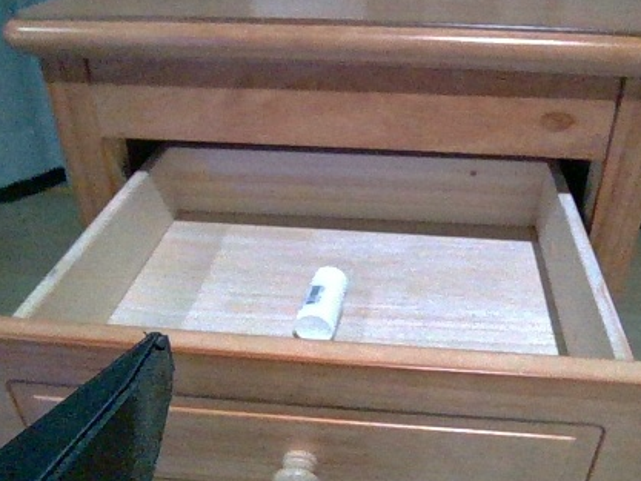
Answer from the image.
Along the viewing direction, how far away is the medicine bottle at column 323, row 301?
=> About 0.433 m
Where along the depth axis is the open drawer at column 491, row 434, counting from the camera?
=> About 0.297 m
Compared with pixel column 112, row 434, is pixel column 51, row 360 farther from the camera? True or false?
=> True
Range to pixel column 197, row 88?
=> About 0.452 m
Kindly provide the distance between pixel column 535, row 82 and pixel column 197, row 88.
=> About 0.242 m
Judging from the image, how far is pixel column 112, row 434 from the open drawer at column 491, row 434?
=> About 0.251 m
